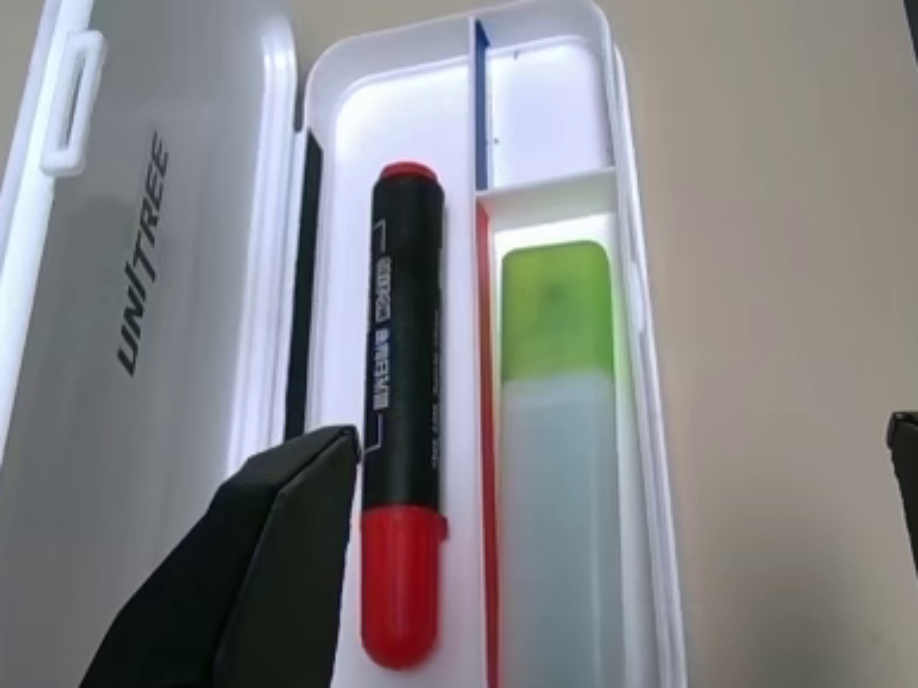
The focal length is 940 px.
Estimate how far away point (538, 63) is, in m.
0.267
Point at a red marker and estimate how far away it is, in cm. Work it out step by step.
Position in the image: (400, 424)
Edges: (365, 415), (438, 415)
Span in the image = 438 - 365 = 73 px
True span ~ 1.7 cm
Depth = focal length * true span / span in the image = 940 * 1.7 / 73 = 21.9 cm
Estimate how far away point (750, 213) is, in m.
0.238
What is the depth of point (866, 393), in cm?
21.3
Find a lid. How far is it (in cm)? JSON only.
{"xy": [127, 355], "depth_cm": 16.5}
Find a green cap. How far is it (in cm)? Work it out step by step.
Position in the image: (560, 317)
Edges: (502, 311), (612, 311)
Span in the image = 612 - 502 = 110 px
True span ~ 2.6 cm
Depth = focal length * true span / span in the image = 940 * 2.6 / 110 = 22.2 cm
